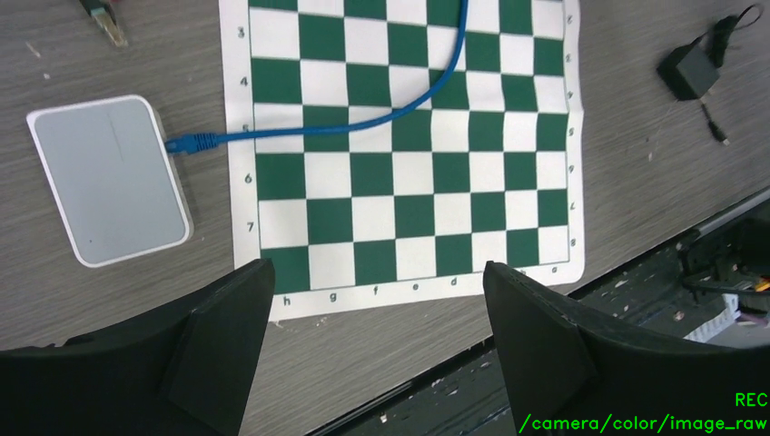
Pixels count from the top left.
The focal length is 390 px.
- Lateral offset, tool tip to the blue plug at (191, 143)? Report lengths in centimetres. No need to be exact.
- left by 13 centimetres
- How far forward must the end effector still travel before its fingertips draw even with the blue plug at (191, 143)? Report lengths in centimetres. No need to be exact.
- 14 centimetres
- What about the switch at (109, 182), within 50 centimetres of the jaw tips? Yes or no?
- yes
